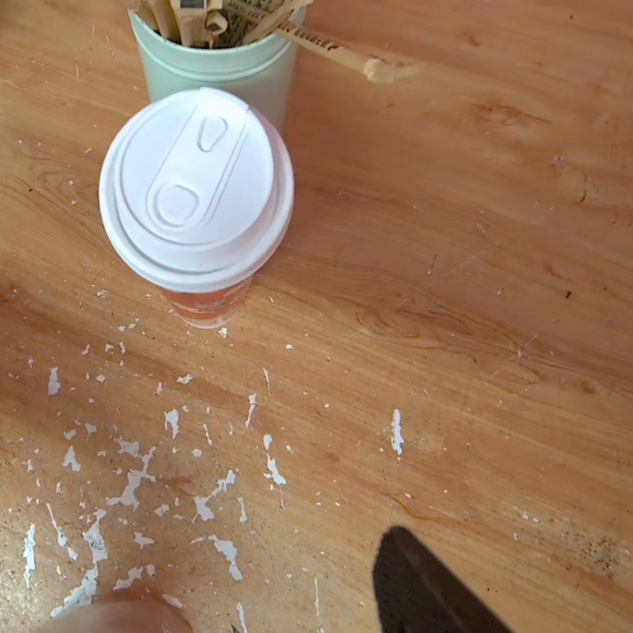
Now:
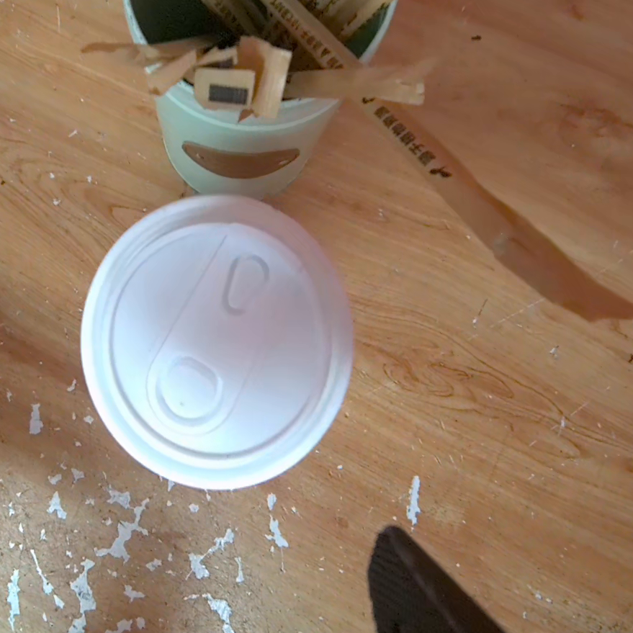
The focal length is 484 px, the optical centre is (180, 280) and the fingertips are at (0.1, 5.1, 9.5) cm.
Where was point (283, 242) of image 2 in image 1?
[239, 106]
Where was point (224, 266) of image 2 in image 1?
[197, 123]
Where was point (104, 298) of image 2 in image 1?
[113, 156]
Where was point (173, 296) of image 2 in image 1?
[162, 145]
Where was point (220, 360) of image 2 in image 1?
[199, 183]
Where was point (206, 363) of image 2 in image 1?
[189, 186]
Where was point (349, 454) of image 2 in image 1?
[334, 393]
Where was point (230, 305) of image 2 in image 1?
[203, 147]
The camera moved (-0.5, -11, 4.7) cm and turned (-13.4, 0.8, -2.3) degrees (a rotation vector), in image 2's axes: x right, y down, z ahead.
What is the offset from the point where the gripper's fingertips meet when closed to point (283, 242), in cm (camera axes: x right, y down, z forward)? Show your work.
Match in image 1: (239, 106)
Lens distortion: small
With the camera's turn undone = (239, 106) rotated by (13.4, -0.8, 2.3) degrees = (249, -33)
Shift in y = -33 − 242 = -275 px
Pixels from centre = -33 − 280 = -313 px
Depth = (focal length × move down − pixels from centre × move ahead) ÷ shift = (484 × (-11) − (-313) × 4.7) ÷ (-275) = (-5324 − (-1471.1)) ÷ (-275) = -3852.9 ÷ (-275) = 14.0 cm
Right of the camera = (x − centre x) × depth ÷ focal length = (283 − 180) × 14.0 ÷ 484 = 3.0 cm
Down from the camera = (y − centre y) × depth ÷ focal length = (242 − 280) × 14.0 ÷ 484 = -1.1 cm
From the fingertips = (right, down, depth) − fingertips = (3.0, -1.1, 14.0) − (0.1, 5.1, 9.5) = (2.9, -6.2, 4.5) cm
Between the fingers? no
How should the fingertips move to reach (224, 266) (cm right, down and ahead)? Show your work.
Match in image 1: (197, 123)
Lens distortion: small
With the camera's turn undone = (197, 123) rotated by (13.4, -0.8, 2.3) degrees = (201, -14)
Shift in y = -14 − 266 = -280 px
Pixels from centre = -14 − 280 = -294 px
Depth = (focal length × move down − pixels from centre × move ahead) ÷ shift = (484 × (-11) − (-294) × 4.7) ÷ (-280) = (-5324 − (-1381.8)) ÷ (-280) = -3942.2 ÷ (-280) = 14.1 cm
Right of the camera = (x − centre x) × depth ÷ focal length = (224 − 180) × 14.1 ÷ 484 = 1.3 cm
Down from the camera = (y − centre y) × depth ÷ focal length = (266 − 280) × 14.1 ÷ 484 = -0.4 cm
From the fingertips = (right, down, depth) − fingertips = (1.3, -0.4, 14.1) − (0.1, 5.1, 9.5) = (1.2, -5.5, 4.6) cm
Between the fingers? no
